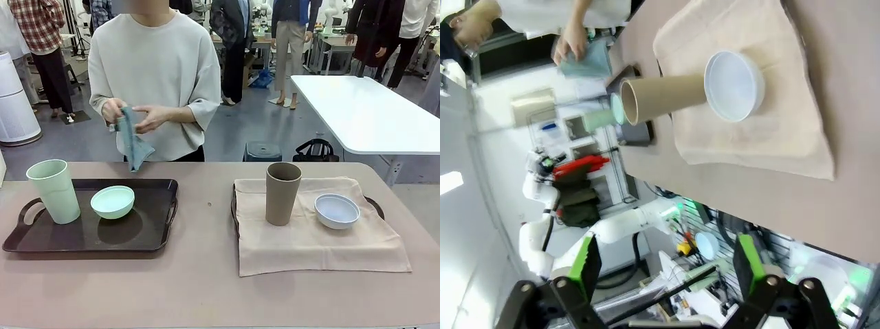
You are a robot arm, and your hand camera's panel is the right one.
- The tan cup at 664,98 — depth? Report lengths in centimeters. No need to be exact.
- 44 centimeters
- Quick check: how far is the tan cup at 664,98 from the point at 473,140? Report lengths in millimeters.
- 4392 millimeters
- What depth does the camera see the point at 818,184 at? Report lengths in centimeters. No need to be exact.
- 32 centimeters
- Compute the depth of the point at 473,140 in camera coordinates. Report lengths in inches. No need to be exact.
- 135 inches
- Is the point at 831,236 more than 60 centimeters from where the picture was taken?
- No
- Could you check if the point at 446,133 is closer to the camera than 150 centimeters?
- No
